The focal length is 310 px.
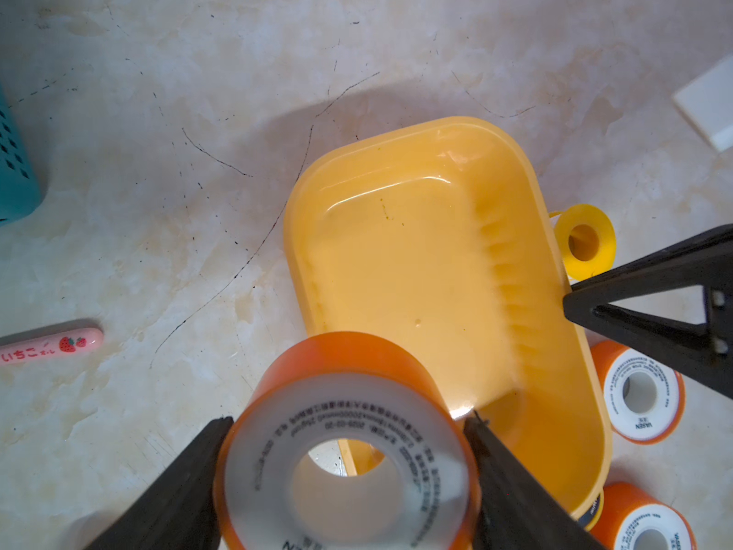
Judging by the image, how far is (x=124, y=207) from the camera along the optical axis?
209mm

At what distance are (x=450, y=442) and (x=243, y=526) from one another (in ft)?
0.18

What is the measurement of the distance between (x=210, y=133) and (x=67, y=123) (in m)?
0.10

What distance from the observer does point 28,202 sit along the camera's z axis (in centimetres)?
18.0

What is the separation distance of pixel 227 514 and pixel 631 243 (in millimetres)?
341

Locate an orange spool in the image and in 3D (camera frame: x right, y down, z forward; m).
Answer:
(341,376), at (-0.006, 0.022, 0.070)

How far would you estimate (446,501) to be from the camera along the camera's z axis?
79 mm

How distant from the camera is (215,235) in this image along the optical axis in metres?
0.22

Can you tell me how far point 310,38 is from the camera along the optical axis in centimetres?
23.7

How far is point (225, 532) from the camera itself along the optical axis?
0.253 ft

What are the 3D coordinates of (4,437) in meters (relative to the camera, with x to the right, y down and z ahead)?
(-0.250, 0.105, 0.193)

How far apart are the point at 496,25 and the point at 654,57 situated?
149 mm

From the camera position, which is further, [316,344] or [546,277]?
[546,277]

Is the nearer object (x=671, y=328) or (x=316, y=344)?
(x=316, y=344)

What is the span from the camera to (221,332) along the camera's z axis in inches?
8.71

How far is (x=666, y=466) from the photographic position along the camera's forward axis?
0.942ft

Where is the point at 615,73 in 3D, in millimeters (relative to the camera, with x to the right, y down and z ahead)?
(215, -165, 283)

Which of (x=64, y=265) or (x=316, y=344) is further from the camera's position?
(x=64, y=265)
